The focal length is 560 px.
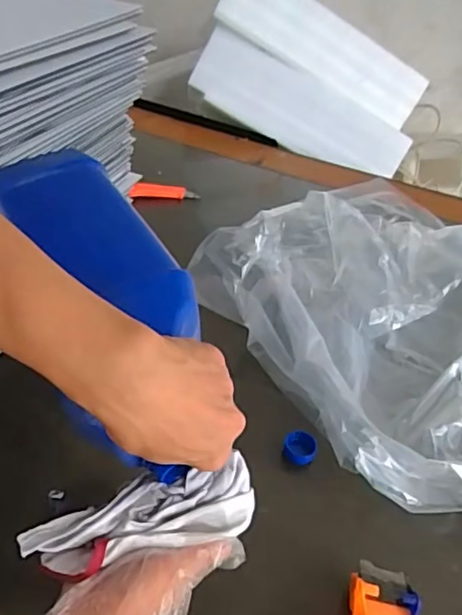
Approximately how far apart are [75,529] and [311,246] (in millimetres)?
748

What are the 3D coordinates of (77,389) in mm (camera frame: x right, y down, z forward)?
(-79, 42, 286)

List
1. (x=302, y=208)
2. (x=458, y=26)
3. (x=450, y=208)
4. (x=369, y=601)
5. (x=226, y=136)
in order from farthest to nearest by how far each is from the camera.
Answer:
(x=458, y=26) > (x=226, y=136) > (x=450, y=208) > (x=302, y=208) > (x=369, y=601)

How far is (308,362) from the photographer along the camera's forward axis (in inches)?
30.71

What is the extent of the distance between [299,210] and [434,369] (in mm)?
403

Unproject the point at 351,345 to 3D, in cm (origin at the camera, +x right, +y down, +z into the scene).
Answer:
(18.5, 5.8, 87.1)

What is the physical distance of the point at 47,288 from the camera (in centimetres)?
28.2

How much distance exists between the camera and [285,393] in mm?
820

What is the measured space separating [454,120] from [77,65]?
5.509 ft

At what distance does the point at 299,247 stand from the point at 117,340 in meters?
0.817

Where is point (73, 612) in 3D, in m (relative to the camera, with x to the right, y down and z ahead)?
(-0.104, 0.200, 0.369)

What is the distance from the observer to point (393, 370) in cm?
87.8

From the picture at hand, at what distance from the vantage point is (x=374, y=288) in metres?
0.949

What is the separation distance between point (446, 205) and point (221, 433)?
1.190m

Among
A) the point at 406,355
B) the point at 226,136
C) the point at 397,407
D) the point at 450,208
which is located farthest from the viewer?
the point at 226,136

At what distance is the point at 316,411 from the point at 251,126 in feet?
3.096

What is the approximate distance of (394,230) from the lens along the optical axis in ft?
3.497

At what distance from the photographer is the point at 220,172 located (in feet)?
4.769

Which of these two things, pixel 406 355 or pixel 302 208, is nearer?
pixel 406 355

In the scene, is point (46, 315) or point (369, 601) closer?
point (46, 315)

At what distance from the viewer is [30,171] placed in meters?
0.463

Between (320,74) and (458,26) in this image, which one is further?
(458,26)

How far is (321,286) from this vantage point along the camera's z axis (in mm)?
994
